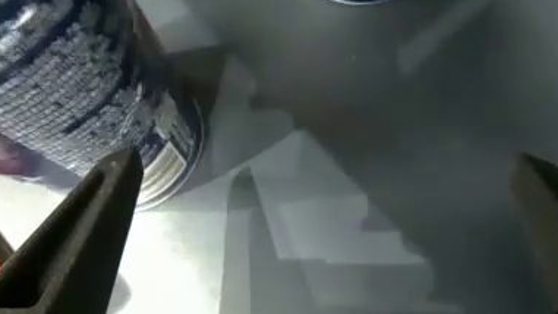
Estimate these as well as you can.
<question>what is distance of pixel column 109, row 100 to the camera
Give it in cm. Answer in a sentence.</question>
<answer>Measured from the camera, pixel column 109, row 100 is 12.5 centimetres away.</answer>
<question>does pixel column 344, row 276 exceed 39 centimetres in distance from the camera
(Y/N)</question>
<answer>N</answer>
<question>Which has the lower depth value, pixel column 290, row 270 or pixel column 467, row 18? Answer in a sentence.</question>
<answer>Weighing pixel column 290, row 270 against pixel column 467, row 18 for camera distance, the nearer is pixel column 290, row 270.</answer>
<question>I'm wondering how far pixel column 290, row 270 is from pixel column 344, row 276. Give it in cm. Answer in a sentence.</question>
<answer>distance from pixel column 344, row 276 to pixel column 290, row 270 is roughly 2.2 centimetres</answer>
<question>Distance of pixel column 306, row 91 relative to pixel column 109, row 100, in cm? Answer in a sentence.</question>
<answer>The direct distance between pixel column 109, row 100 and pixel column 306, row 91 works out to 10.8 centimetres.</answer>
<question>For this image, determine the depth of pixel column 306, row 91. Give it in cm. Answer in a sentence.</question>
<answer>The camera is separated from pixel column 306, row 91 by 21.6 centimetres.</answer>
<question>Find the distance between pixel column 71, row 138 and the camera. Give it in cm. Answer in a sentence.</question>
<answer>As far as I can tell, pixel column 71, row 138 is 12.7 centimetres from the camera.</answer>
<question>From this vantage point, how far off is pixel column 462, row 242, in cm? Answer in a sentence.</question>
<answer>In this image, the depth of pixel column 462, row 242 is roughly 19.6 centimetres.</answer>
